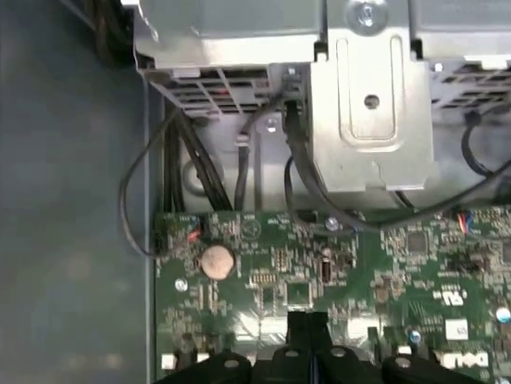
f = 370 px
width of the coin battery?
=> 0.021 m
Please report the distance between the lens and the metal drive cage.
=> 0.149 m
